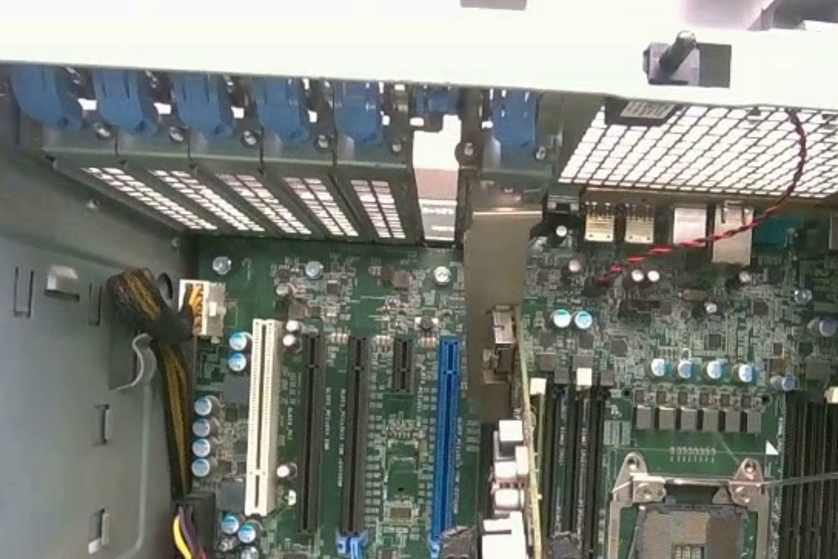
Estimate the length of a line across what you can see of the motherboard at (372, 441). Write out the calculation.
Real size ≈ 12.6 cm
Edge pixels: (194, 441), (478, 441)
Size in the image = 478 - 194 = 284 px
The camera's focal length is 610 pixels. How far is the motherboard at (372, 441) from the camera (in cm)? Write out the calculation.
Depth = focal length × real size / size in the image = 610 × 12.6 / 284 = 27.1 cm
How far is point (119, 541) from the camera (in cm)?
23.2
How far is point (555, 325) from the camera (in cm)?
27.7
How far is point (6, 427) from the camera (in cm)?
16.9
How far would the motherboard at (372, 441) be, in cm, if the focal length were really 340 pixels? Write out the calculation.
Depth = focal length × real size / size in the image = 340 × 12.6 / 284 = 15.1 cm
